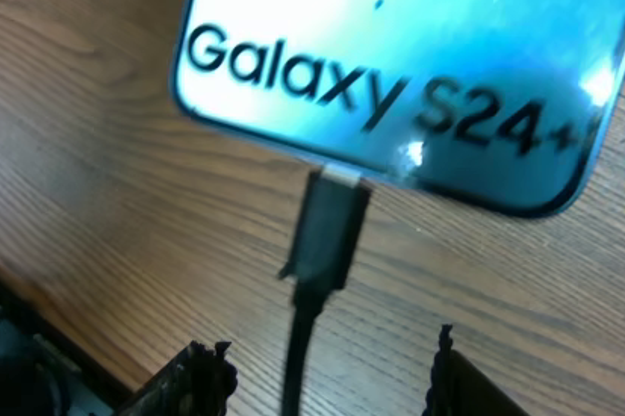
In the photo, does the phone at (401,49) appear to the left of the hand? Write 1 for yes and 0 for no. 0
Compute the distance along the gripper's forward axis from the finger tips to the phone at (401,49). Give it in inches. 0.3 inches
